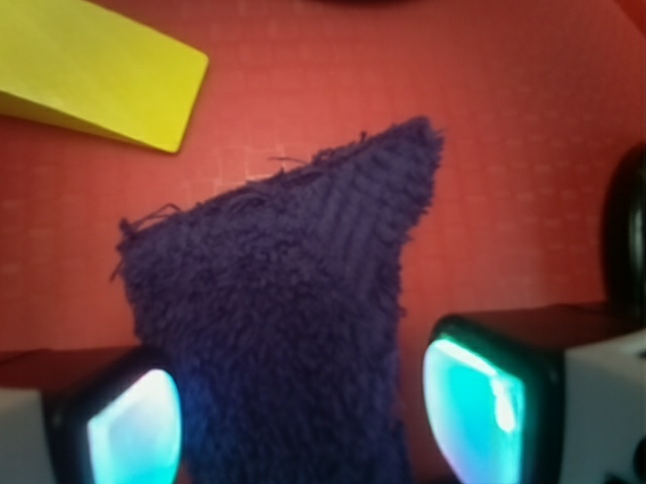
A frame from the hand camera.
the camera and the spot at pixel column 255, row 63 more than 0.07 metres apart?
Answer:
yes
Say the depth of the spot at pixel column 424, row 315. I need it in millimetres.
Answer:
94 millimetres
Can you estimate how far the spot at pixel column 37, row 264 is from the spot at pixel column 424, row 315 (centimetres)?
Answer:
10.4 centimetres
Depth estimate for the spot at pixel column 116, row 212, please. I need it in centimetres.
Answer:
8.4 centimetres
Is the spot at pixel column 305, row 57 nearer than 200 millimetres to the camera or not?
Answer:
yes
